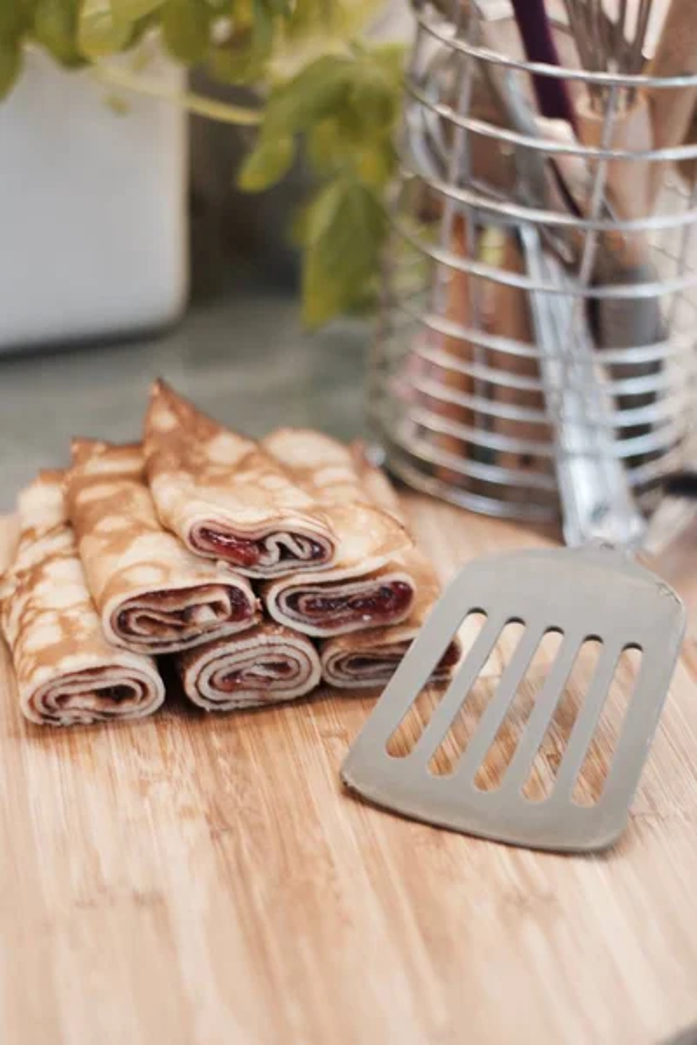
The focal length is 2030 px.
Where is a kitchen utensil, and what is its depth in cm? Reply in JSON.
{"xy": [541, 612], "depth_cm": 61.3}
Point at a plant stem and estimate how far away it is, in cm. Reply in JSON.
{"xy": [178, 98], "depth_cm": 74.2}
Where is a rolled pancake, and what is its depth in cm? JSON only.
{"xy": [145, 559], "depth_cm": 58.9}
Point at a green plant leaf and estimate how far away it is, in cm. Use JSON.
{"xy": [340, 249], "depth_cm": 73.7}
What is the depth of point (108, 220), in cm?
76.8
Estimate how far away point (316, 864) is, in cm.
55.5
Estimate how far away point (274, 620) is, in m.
0.596
